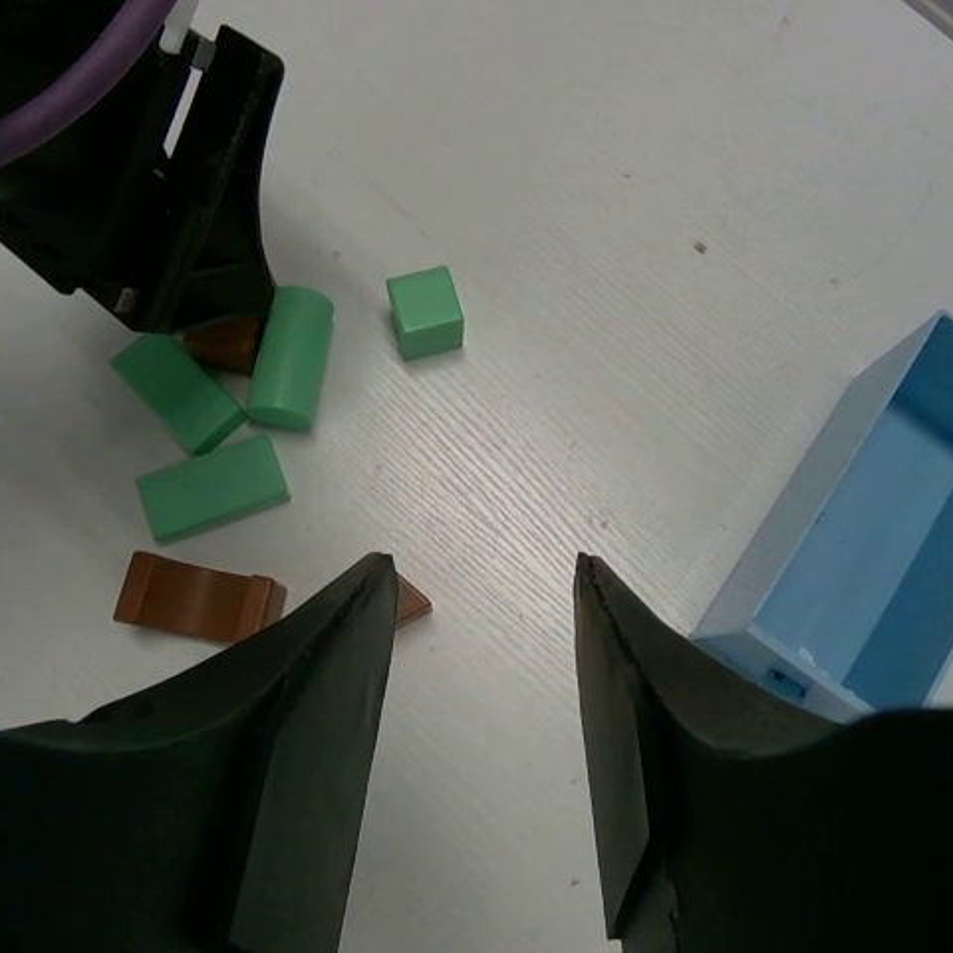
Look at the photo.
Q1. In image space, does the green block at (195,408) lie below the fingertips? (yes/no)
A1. No.

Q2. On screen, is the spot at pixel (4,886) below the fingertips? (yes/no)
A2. Yes.

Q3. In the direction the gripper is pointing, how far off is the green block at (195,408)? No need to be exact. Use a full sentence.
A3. Depth-wise, along the approach, the green block at (195,408) lies in front of the fingers by 7 inches.

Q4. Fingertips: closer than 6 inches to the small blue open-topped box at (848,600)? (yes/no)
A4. No

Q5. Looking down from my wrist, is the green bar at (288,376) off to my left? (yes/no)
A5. Yes

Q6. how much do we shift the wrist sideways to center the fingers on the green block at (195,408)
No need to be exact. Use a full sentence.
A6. The side offset from the fingertips to the green block at (195,408) works out to 5 inches to the left.

